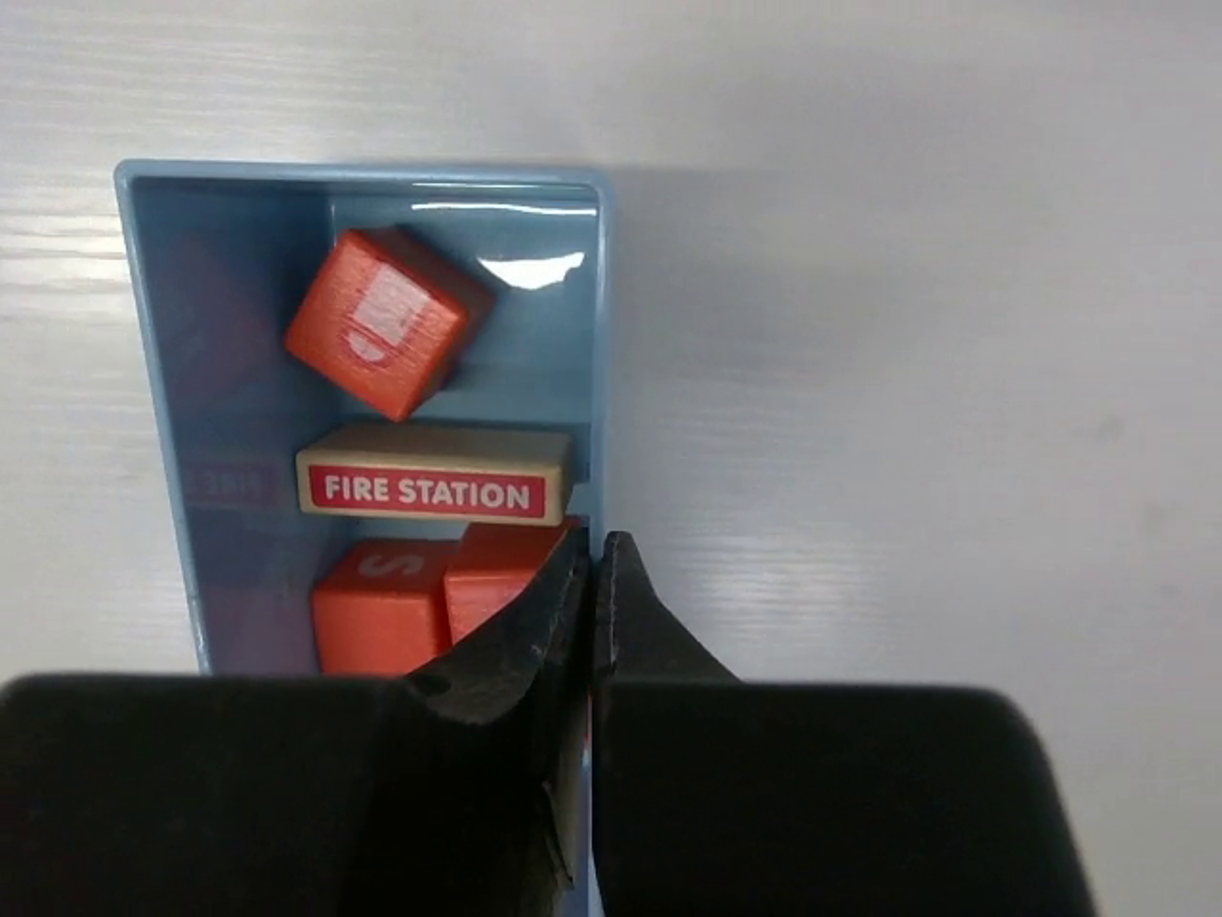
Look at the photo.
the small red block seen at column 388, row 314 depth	156 mm.
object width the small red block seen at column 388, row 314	32 mm.
